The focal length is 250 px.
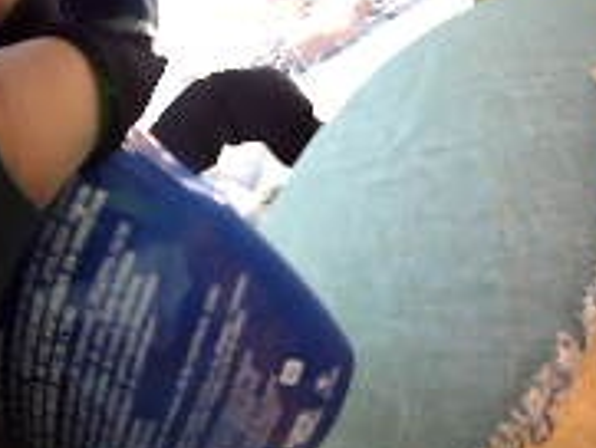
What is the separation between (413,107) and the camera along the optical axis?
0.633 ft

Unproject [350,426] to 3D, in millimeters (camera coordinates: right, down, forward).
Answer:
(31, 111, 112)

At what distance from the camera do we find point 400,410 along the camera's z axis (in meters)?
0.10

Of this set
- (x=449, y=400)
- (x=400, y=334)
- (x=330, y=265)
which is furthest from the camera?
(x=330, y=265)

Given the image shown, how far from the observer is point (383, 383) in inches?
4.53

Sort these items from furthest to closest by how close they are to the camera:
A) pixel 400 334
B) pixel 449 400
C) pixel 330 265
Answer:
pixel 330 265 → pixel 400 334 → pixel 449 400

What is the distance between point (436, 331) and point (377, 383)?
1.64 inches

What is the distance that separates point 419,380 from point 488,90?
196 mm

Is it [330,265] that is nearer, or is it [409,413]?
[409,413]

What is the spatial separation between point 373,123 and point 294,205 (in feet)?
0.36

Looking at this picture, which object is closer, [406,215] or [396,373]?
[396,373]

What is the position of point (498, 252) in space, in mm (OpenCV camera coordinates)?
(103, 15, 106)

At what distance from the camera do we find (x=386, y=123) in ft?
0.68

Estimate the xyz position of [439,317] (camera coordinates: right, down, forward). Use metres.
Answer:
(0.073, 0.048, 0.114)

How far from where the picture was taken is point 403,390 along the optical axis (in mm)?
107

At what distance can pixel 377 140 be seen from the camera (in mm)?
206

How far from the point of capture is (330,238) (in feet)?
0.64

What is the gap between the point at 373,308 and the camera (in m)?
0.14

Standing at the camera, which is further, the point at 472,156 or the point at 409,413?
the point at 472,156

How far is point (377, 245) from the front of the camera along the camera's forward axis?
0.531 feet

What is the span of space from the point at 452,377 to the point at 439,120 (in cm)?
17.0

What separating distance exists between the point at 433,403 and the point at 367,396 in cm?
3.6

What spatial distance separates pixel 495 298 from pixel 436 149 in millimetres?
106
